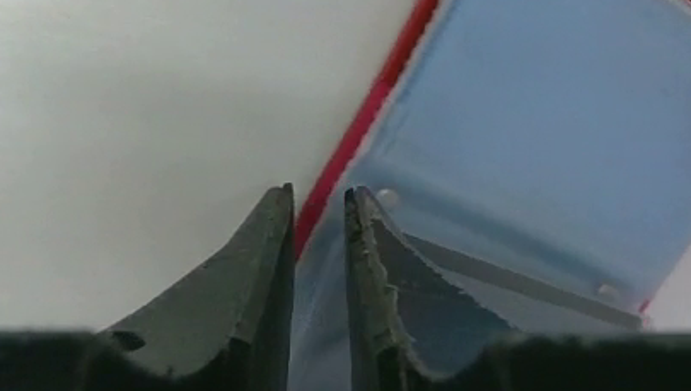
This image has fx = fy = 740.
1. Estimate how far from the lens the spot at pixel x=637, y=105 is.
About 16.9 cm.
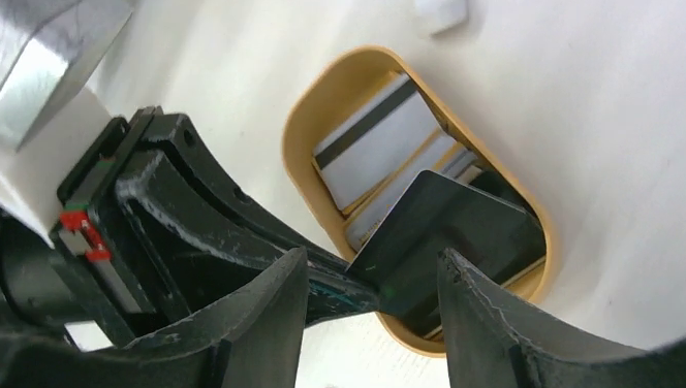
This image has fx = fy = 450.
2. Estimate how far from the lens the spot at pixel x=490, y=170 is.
About 22.1 cm.
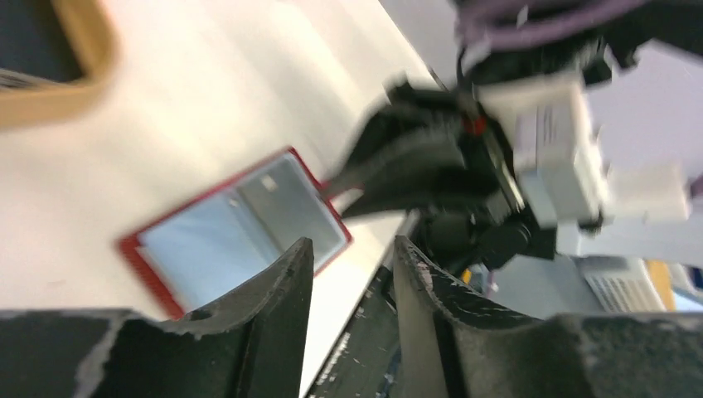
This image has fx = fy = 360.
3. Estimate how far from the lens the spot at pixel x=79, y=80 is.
About 20.3 cm.
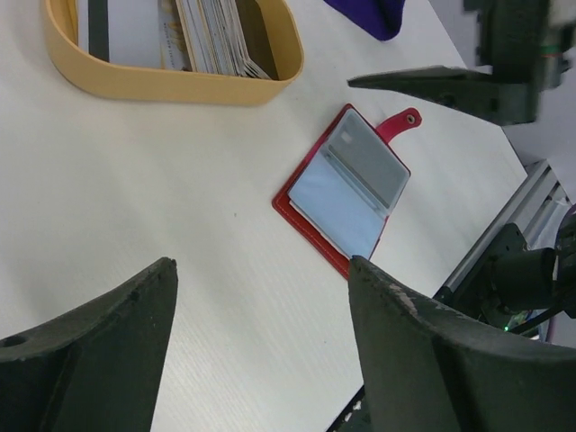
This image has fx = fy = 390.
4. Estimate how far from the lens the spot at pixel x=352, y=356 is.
About 32.0 cm.
